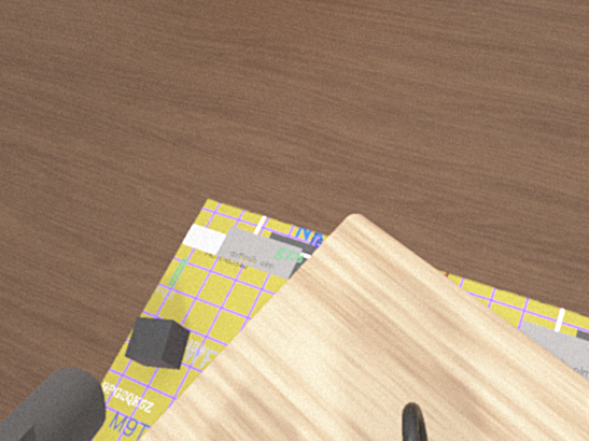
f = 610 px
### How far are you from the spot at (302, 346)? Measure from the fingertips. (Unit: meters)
0.341 meters.

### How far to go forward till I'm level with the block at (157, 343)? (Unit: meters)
0.291 meters.

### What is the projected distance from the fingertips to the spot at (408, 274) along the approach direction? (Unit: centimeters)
32.9 centimeters.

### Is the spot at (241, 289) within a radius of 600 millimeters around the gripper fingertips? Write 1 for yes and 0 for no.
1

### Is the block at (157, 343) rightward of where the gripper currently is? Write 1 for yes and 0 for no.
0

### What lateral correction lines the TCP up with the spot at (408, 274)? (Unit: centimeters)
2.3 centimeters to the right.

